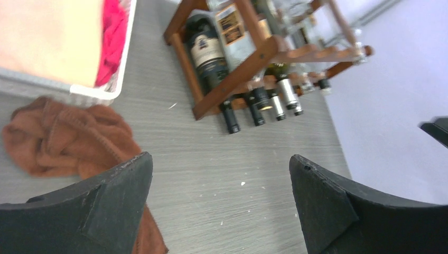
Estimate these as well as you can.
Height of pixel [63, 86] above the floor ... 8 cm.
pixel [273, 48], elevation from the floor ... 26 cm.
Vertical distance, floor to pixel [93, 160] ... 7 cm.
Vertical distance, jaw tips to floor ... 31 cm.
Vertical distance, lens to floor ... 43 cm.
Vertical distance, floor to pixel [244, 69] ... 19 cm.
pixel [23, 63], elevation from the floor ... 7 cm.
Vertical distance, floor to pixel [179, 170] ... 0 cm.
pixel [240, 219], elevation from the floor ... 0 cm.
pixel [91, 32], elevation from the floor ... 10 cm.
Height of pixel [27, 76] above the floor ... 8 cm.
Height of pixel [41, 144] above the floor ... 3 cm.
